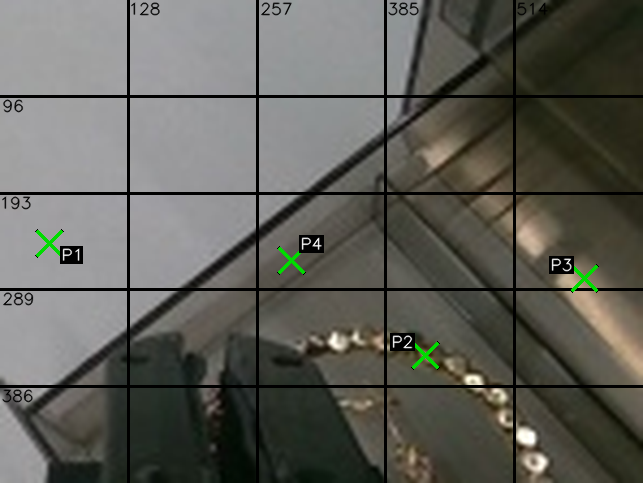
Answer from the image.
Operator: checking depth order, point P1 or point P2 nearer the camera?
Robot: Point P2
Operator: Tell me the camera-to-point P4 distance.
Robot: Around 16.6 cm
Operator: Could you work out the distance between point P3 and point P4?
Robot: Around 4.7 cm
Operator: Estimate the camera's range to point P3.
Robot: Around 16.5 cm
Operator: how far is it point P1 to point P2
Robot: Around 7.4 cm
